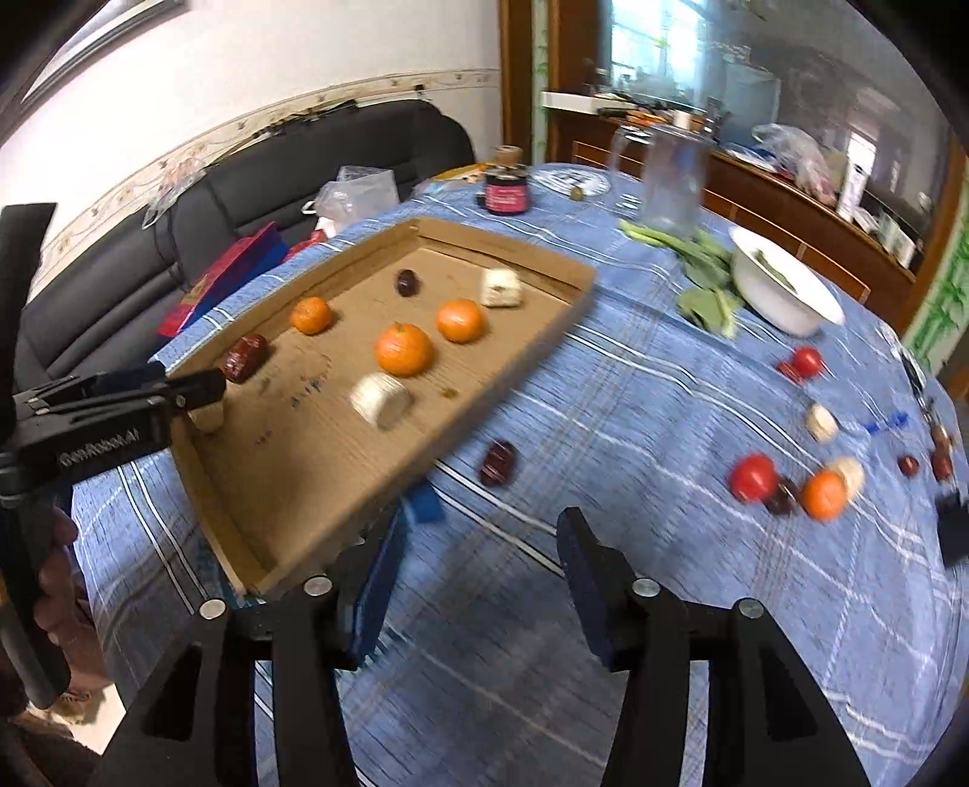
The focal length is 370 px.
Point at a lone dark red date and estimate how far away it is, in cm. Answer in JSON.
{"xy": [500, 464], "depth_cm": 19.2}
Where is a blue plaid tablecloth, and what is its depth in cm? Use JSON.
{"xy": [636, 412], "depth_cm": 22.2}
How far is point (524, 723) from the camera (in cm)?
12.1
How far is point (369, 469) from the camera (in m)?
0.202
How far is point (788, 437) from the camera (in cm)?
20.4
